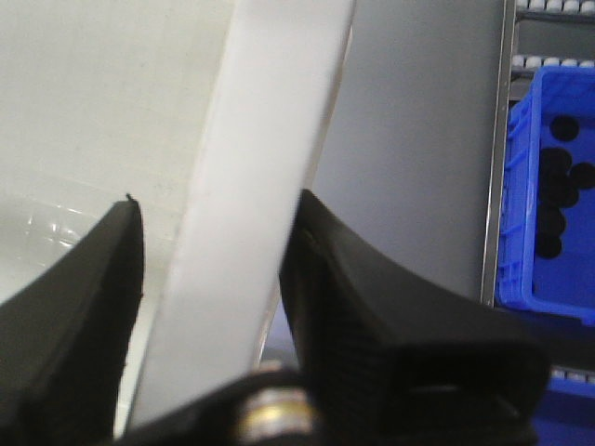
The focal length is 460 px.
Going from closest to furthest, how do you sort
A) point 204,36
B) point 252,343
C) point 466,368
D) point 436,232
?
1. point 466,368
2. point 252,343
3. point 204,36
4. point 436,232

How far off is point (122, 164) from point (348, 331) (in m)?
0.253

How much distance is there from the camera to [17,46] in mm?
296

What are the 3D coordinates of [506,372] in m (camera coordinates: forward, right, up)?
(0.061, 0.027, -0.022)

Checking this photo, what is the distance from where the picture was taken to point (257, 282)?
0.275 feet

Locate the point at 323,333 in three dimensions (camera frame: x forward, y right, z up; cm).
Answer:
(8.8, 0.5, -2.4)

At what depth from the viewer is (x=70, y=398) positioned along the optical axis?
6.5 cm

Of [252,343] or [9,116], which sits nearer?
[252,343]

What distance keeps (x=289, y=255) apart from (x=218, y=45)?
0.695ft

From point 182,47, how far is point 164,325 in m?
0.237

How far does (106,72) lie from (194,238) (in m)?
0.250

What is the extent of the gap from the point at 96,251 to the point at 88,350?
23 mm

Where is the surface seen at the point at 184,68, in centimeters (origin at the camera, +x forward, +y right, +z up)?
(28.0, -6.9, 8.5)

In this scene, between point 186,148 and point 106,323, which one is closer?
point 106,323

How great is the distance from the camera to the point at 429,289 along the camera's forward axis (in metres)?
0.076

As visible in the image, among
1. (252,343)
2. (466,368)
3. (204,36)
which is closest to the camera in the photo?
(466,368)

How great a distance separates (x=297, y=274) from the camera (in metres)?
0.106

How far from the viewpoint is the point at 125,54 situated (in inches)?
11.26

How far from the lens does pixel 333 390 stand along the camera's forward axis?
8.2cm

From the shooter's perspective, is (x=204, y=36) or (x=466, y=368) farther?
(x=204, y=36)

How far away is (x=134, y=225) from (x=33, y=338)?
0.155 ft

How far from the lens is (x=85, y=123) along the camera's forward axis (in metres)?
0.299

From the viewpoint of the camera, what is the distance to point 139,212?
0.383 feet
